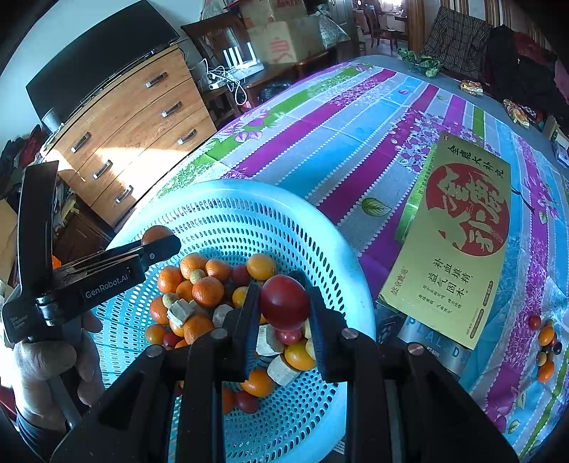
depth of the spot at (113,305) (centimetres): 23.5
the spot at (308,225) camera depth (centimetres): 20.8
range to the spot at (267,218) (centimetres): 25.7
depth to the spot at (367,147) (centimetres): 39.9
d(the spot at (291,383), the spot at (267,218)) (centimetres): 19.9
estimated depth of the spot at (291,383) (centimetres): 21.3
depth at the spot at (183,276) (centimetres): 28.8
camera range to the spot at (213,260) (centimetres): 29.0
